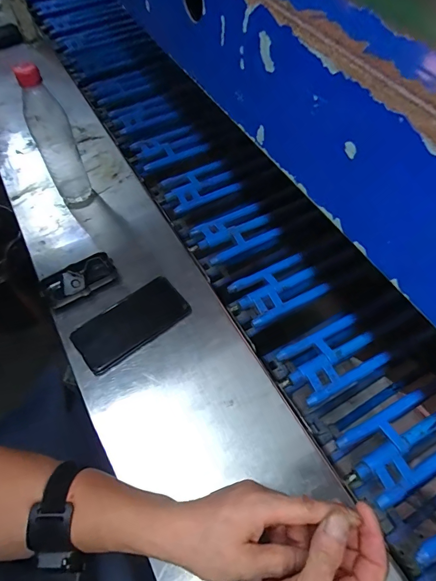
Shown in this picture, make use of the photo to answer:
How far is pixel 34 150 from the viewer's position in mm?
744

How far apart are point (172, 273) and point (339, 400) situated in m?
0.41

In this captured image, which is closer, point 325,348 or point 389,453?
point 389,453

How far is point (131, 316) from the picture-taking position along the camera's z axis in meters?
0.55

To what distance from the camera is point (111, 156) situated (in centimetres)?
75.1

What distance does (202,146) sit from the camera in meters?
0.81

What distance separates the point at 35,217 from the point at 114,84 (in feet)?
1.64

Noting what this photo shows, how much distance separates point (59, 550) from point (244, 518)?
0.525 ft

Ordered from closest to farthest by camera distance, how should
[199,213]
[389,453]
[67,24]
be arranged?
[389,453]
[199,213]
[67,24]

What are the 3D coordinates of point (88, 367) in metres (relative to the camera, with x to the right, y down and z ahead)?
(-0.174, 0.104, 0.503)

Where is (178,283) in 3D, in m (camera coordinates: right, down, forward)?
(-0.060, -0.010, 0.575)

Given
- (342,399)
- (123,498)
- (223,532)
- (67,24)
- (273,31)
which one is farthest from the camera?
(67,24)

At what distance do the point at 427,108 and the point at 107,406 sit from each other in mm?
465

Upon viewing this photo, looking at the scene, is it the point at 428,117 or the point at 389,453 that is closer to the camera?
the point at 428,117

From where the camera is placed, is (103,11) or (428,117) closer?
(428,117)

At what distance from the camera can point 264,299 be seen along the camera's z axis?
1.969 feet

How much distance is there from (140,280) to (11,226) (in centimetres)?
91.7

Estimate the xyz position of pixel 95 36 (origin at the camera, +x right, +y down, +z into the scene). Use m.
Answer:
(-0.334, -0.696, 1.027)

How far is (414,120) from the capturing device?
0.13 m

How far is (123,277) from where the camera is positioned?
0.58 meters

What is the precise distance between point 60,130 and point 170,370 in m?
0.40

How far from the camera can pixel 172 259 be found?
591mm

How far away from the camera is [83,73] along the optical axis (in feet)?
3.36
